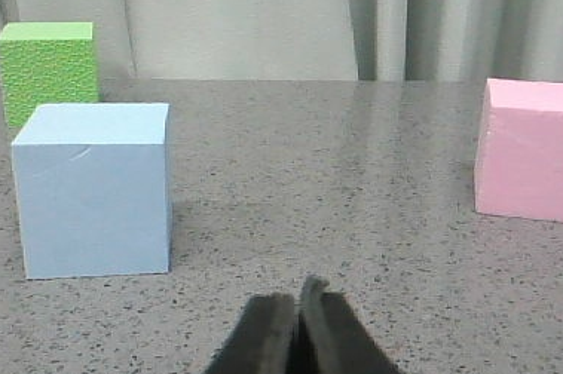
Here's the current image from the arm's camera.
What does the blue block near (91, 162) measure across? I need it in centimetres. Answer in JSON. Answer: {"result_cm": 6.0}
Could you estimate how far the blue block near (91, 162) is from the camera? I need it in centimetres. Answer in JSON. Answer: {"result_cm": 29.6}
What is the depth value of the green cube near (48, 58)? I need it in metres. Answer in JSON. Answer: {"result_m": 0.485}
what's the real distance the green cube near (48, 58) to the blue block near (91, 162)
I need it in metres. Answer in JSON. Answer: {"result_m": 0.218}
